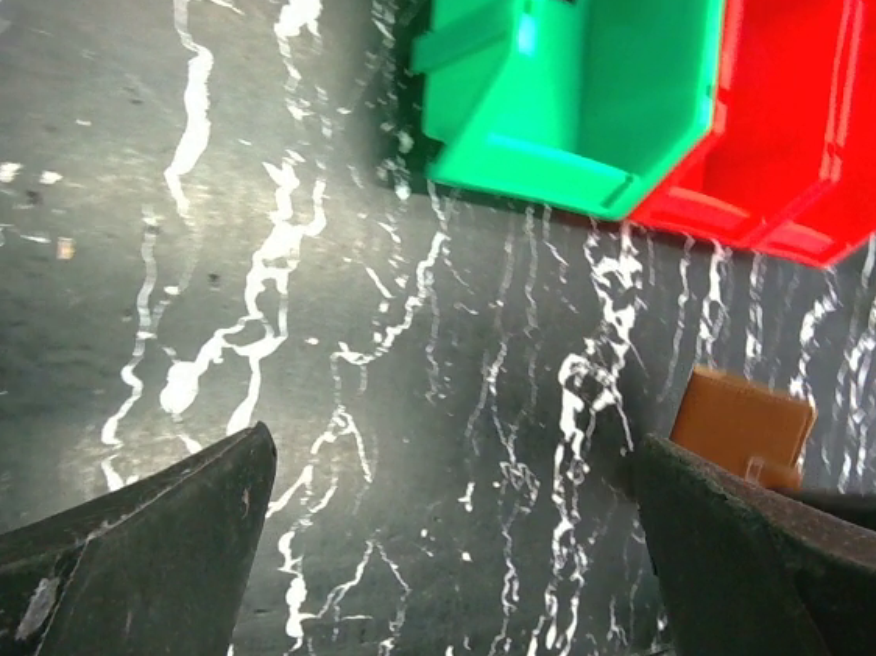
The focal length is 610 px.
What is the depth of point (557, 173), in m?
0.28
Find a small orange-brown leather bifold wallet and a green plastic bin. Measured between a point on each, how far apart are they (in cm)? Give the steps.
Small orange-brown leather bifold wallet: at (744, 426), depth: about 37.1 cm
Green plastic bin: at (568, 97), depth: about 33.2 cm
Gap in the image plane: about 21.6 cm
Depth gap = 37.1 - 33.2 = 3.9 cm
Total distance = sqrt(gap in the image plane^2 + depth gap^2) = sqrt(21.6^2 + 3.9^2) = 21.9 cm
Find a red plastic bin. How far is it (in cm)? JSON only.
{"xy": [766, 164], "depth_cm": 37.5}
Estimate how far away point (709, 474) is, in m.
0.11
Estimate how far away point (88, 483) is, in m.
0.23
